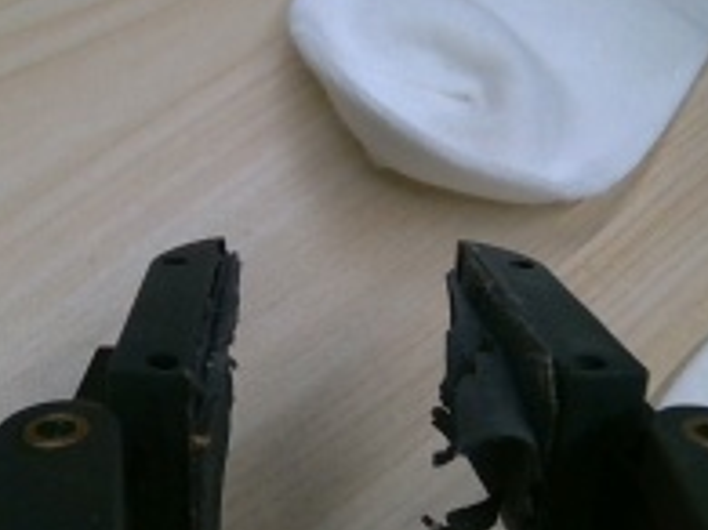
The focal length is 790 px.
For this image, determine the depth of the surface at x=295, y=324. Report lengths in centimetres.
13.9 cm.

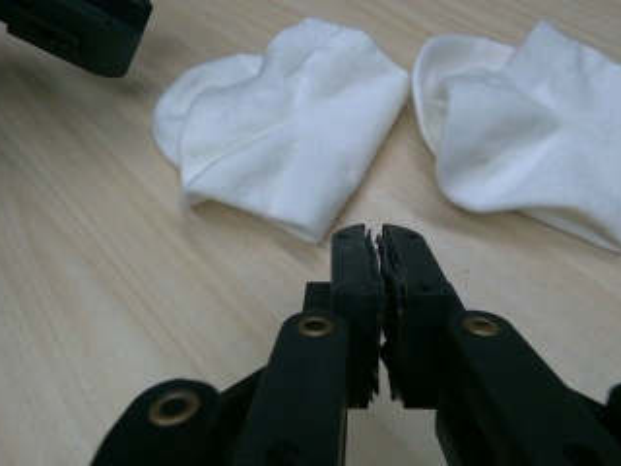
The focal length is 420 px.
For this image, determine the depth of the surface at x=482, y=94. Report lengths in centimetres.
14.0 cm.

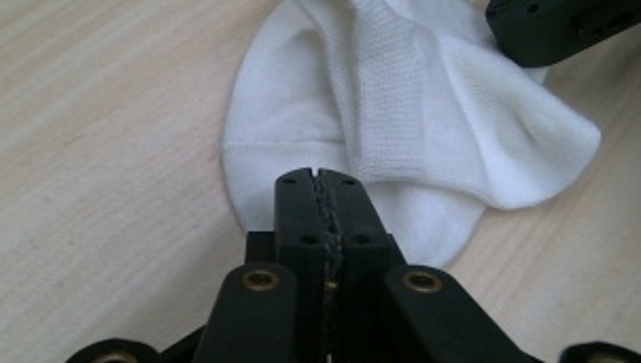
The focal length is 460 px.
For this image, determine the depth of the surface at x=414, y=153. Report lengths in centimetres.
10.9 cm.

